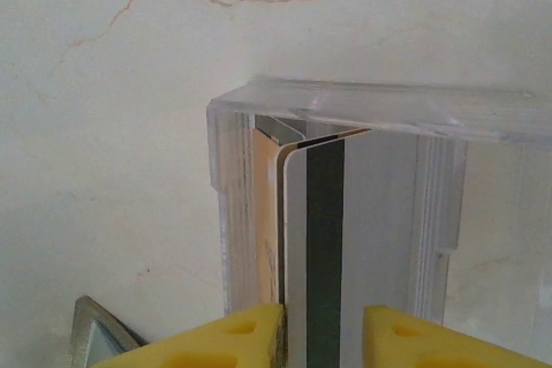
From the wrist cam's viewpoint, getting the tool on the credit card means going up.
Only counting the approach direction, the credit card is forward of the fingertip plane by 0.5 in.
